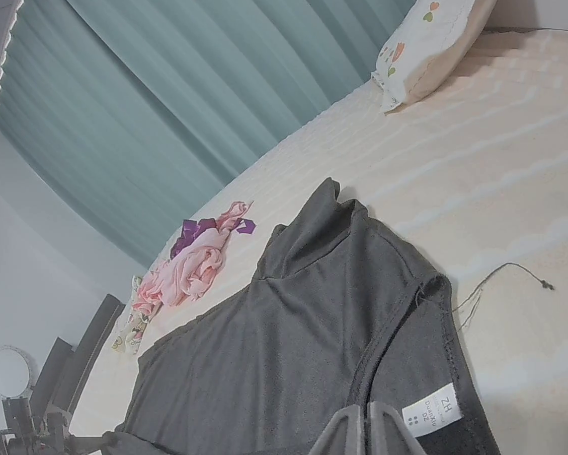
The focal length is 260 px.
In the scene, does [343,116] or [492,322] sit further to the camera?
[343,116]

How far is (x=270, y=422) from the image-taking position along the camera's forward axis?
0.170 meters

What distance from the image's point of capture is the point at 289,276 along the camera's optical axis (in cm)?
28.4

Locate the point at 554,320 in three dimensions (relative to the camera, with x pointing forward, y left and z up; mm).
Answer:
(79, -134, -43)

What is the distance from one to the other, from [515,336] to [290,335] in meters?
0.184

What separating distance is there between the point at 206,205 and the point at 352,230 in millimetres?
1471

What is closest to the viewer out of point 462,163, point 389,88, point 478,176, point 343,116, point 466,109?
point 478,176

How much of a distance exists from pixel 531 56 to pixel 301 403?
0.580 metres

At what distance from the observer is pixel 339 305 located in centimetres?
20.5

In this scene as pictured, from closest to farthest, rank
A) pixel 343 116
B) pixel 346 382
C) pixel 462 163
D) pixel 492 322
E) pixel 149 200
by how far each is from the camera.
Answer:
pixel 492 322 < pixel 346 382 < pixel 462 163 < pixel 343 116 < pixel 149 200

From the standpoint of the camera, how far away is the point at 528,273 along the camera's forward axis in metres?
0.107

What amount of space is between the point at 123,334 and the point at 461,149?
0.884 meters

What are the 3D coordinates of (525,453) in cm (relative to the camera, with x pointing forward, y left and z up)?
(5.1, -9.6, -9.4)

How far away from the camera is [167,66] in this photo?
4.922 ft

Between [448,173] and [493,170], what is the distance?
4.7 cm

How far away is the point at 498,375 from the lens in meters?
0.084

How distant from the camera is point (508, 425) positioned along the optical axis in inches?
2.56

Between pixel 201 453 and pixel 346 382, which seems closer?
pixel 346 382

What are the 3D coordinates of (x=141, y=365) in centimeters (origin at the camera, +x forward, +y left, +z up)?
(48.4, 31.1, -26.4)

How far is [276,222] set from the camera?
0.468 metres

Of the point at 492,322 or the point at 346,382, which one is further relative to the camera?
the point at 346,382

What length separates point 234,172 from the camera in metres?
1.857

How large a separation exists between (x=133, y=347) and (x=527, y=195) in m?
0.864
